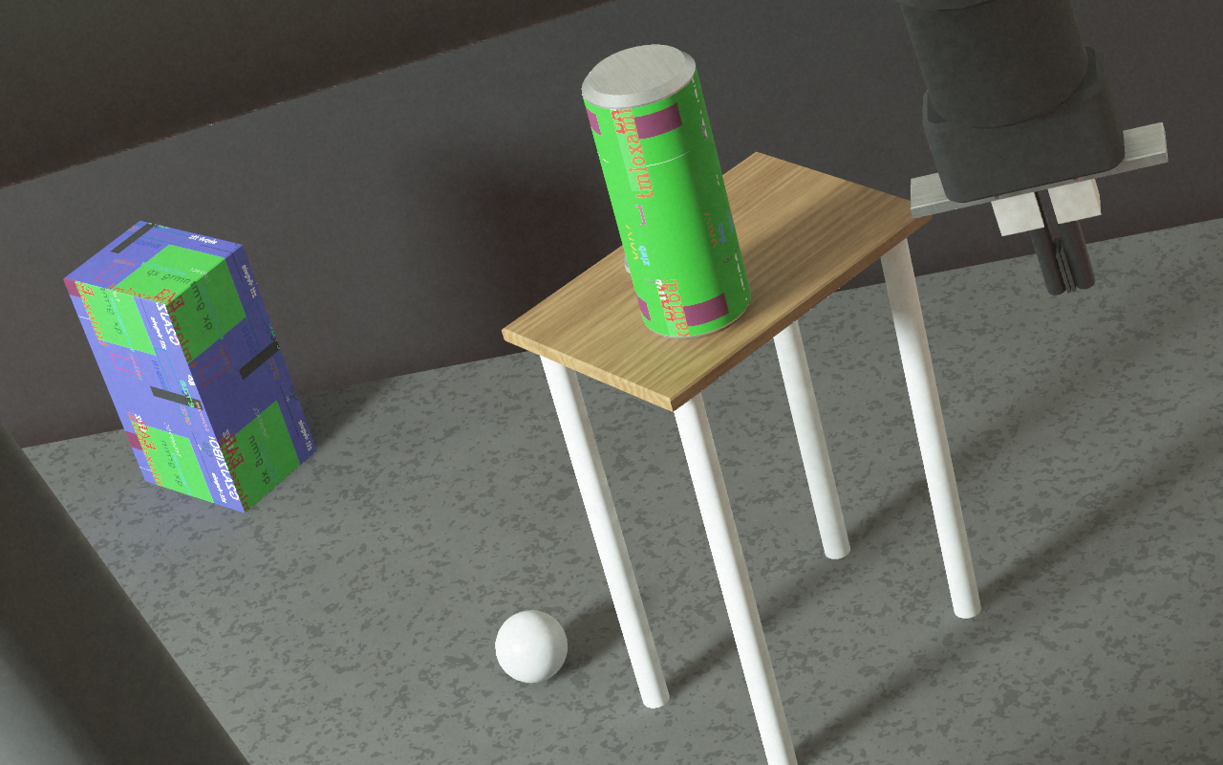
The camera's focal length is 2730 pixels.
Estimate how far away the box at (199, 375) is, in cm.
171.0
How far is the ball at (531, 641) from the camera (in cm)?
147.9
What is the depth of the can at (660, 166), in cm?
128.3
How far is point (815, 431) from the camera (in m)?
1.488
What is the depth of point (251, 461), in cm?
170.5
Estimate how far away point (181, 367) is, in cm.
165.3
